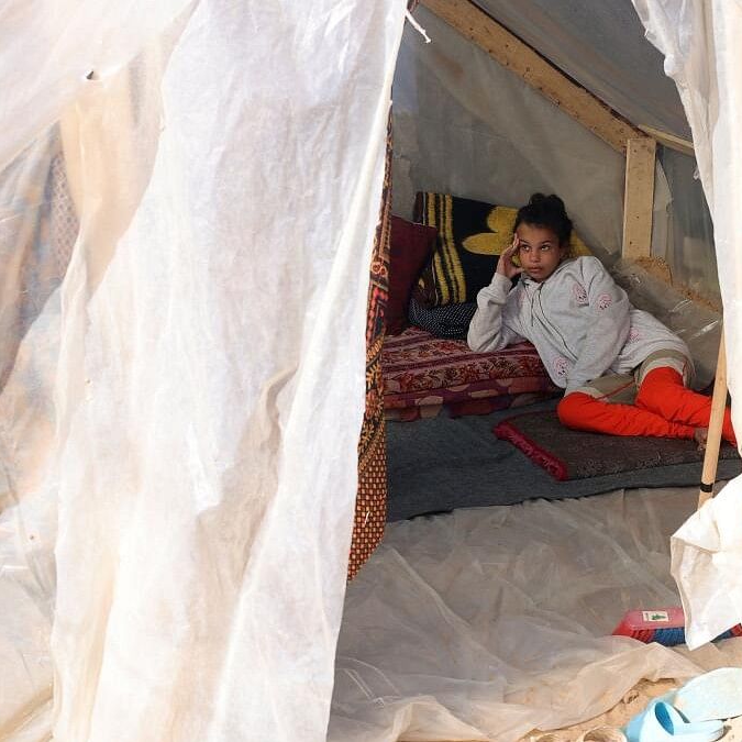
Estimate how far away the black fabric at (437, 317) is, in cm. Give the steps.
Opposite edges: (407, 314), (472, 318)
Actual size ≈ 24.6 cm
Size in the image = √((472 − 407)² + (318 − 314)²) = 65 px
Focal length ≈ 1230 px
Distance = focal length × actual size / size in the image = 1230 × 24.6 / 65 = 465.5 cm
